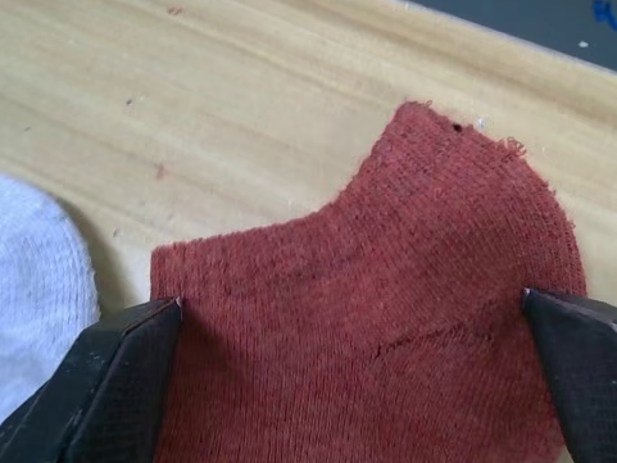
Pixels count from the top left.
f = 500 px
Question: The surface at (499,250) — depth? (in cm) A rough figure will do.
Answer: Its depth is about 10 centimeters.

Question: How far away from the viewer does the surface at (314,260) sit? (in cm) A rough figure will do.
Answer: The depth is 10 centimeters.

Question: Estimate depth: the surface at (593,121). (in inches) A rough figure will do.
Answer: 5 inches or so.

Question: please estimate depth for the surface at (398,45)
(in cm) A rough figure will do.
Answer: 13 centimeters.

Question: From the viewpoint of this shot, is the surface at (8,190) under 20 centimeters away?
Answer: yes

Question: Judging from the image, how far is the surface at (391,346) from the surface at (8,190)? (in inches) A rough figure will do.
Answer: Estimated: 4 inches.

